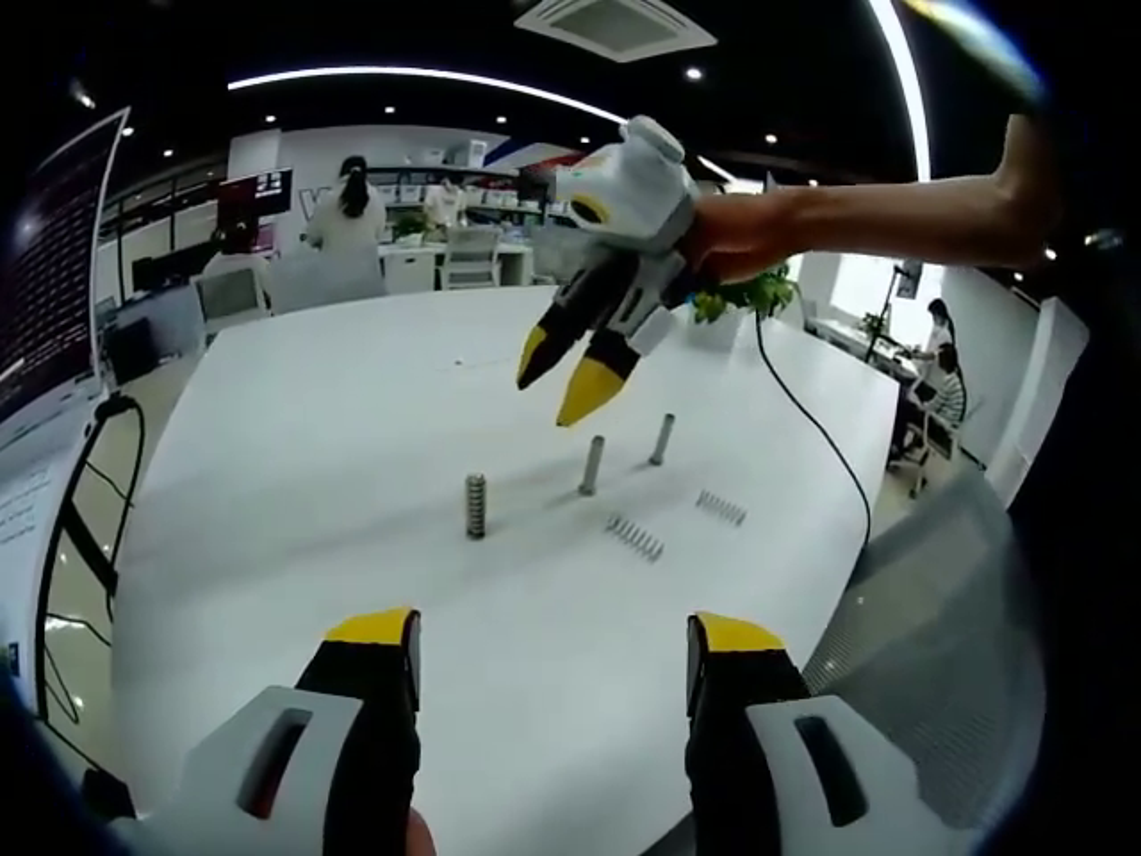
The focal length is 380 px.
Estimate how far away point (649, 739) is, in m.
0.167
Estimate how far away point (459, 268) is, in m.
2.747
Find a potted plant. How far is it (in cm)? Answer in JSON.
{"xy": [722, 307], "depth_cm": 80.9}
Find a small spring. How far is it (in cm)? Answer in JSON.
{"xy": [619, 526], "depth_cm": 31.9}
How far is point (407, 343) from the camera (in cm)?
64.3
